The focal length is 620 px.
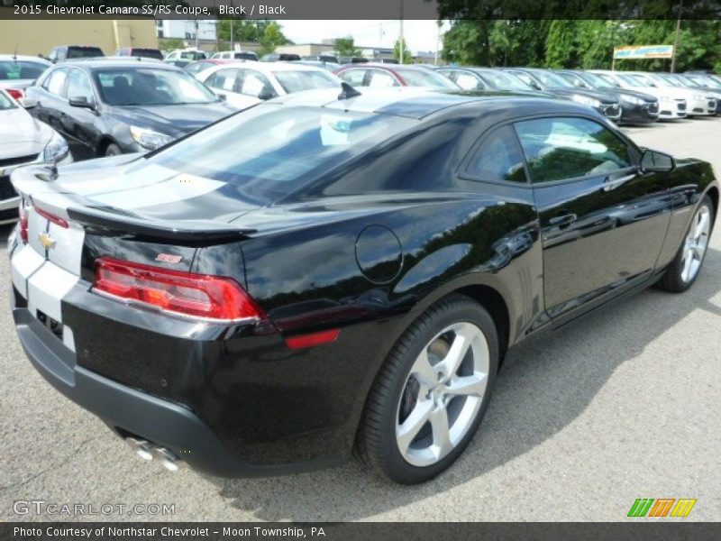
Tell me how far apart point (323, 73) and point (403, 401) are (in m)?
9.54

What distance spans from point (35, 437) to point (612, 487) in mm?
2405

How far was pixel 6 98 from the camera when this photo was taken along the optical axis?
665 cm

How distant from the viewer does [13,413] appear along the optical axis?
2832 mm

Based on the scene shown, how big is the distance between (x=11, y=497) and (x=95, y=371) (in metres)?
0.70

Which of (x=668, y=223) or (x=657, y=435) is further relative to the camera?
(x=668, y=223)

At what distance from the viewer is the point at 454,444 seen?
2.57 meters

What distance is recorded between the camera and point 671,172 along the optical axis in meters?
4.06

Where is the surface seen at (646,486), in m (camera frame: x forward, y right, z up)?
(2.50, 1.15, -0.87)

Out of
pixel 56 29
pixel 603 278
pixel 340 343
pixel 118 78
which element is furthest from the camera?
pixel 56 29

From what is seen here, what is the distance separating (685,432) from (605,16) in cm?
4859

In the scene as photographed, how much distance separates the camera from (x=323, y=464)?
2146 millimetres

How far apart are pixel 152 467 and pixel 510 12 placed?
51993mm

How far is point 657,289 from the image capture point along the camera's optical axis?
4.74 m

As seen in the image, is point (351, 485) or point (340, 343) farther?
point (351, 485)

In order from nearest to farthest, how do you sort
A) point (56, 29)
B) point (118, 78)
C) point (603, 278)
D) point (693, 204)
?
1. point (603, 278)
2. point (693, 204)
3. point (118, 78)
4. point (56, 29)

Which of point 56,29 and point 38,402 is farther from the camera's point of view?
point 56,29

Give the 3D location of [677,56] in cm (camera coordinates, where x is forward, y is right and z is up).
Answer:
(4003, 2036, 1375)

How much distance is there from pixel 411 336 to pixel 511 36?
5068 centimetres

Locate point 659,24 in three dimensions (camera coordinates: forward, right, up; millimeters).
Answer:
(40625, 19483, 16016)

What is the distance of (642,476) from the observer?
2.56 meters

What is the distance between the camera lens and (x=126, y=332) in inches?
76.0

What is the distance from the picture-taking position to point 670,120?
20.9 metres
